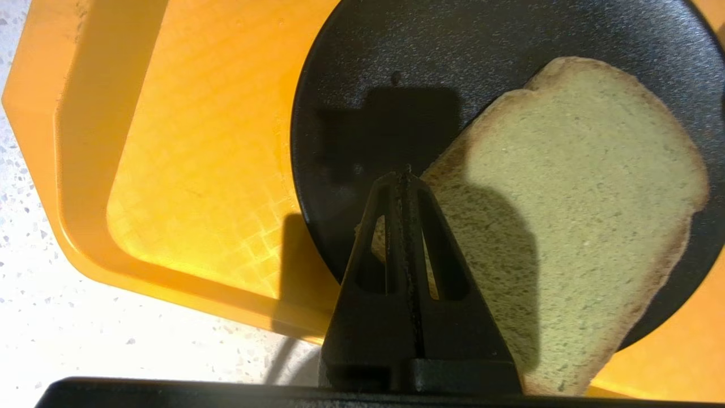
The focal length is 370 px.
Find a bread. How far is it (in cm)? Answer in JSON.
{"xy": [567, 182], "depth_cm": 14.2}
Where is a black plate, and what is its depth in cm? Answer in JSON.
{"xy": [414, 60], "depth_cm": 15.8}
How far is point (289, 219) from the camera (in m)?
0.178
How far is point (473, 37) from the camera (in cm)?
15.8
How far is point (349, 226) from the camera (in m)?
0.158
